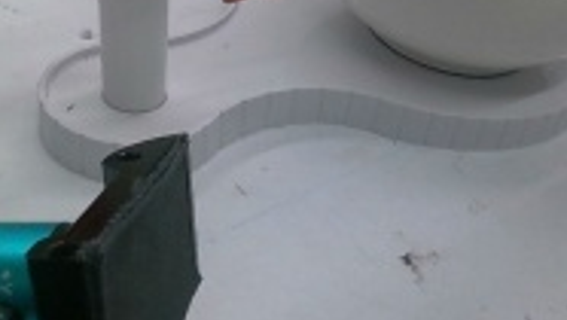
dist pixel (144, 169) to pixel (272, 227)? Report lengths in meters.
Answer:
The 3D distance between pixel (144, 169) and pixel (272, 227) comes to 0.115 meters.
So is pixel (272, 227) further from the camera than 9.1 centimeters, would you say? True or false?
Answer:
True
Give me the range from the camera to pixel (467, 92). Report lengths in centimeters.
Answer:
Along the camera's viewing axis, pixel (467, 92) is 25.6 centimeters out.
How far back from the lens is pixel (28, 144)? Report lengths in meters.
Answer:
From the lens, pixel (28, 144) is about 0.219 meters away.
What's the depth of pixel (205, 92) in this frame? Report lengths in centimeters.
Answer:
The camera sees pixel (205, 92) at a depth of 23.1 centimeters.
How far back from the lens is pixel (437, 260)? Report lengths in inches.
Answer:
The range from the camera to pixel (437, 260) is 8.1 inches.
